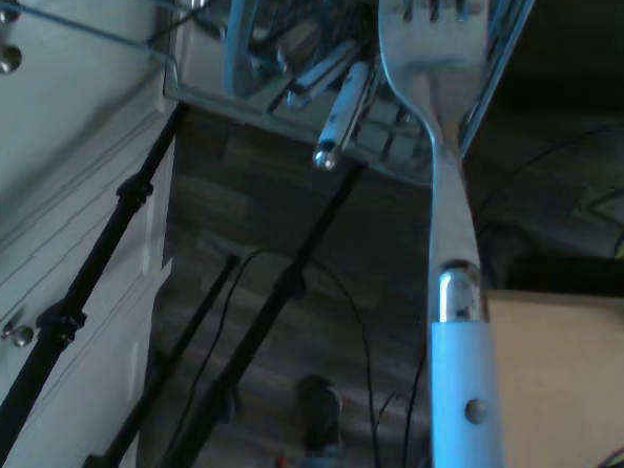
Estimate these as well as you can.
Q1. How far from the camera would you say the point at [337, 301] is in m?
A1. 1.55m

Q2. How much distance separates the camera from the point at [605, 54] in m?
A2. 1.11m

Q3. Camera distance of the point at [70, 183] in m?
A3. 0.90m

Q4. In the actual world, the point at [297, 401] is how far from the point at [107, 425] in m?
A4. 0.51m

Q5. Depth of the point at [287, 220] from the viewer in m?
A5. 1.47m

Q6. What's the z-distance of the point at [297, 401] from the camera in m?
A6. 1.79m

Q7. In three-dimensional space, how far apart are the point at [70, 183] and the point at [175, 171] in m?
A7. 0.57m

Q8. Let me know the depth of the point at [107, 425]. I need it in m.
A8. 1.56m

